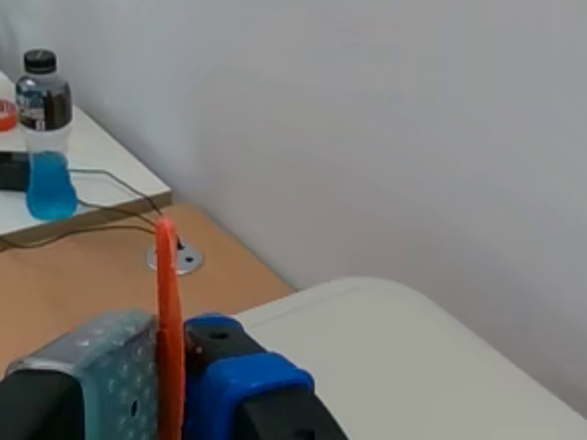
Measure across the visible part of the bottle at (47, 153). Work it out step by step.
True span ≈ 22.5 cm
Endpoints: (41, 50), (51, 219)
Span in the image = √((51 - 41)² + (219 - 50)²) = 169 px
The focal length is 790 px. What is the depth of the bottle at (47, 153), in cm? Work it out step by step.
Distance from the camera = focal length · true span / span in the image = 790 · 22.5 / 169 = 105.2 cm
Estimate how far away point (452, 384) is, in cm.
58.6
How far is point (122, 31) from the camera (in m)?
1.164
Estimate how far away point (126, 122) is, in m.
1.244
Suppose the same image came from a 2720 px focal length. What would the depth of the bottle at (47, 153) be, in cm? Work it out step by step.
Distance from the camera = focal length · true span / span in the image = 2720 · 22.5 / 169 = 362.1 cm
